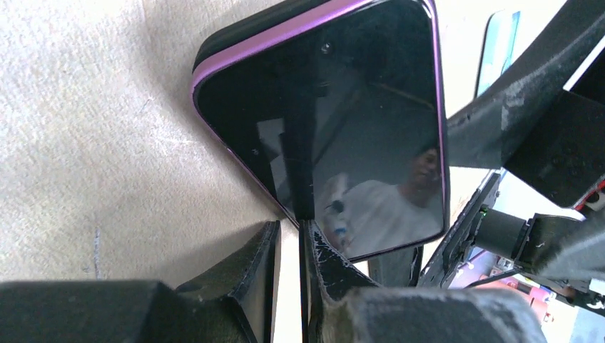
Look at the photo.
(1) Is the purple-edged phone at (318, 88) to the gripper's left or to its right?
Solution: right
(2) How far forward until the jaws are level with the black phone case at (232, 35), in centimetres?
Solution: 1.3 cm
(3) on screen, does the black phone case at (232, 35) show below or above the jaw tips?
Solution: above
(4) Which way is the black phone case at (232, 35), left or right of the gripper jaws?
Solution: left
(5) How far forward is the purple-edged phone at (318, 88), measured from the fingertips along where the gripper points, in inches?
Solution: 0.2 in
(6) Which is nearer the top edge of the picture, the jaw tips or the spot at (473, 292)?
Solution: the jaw tips
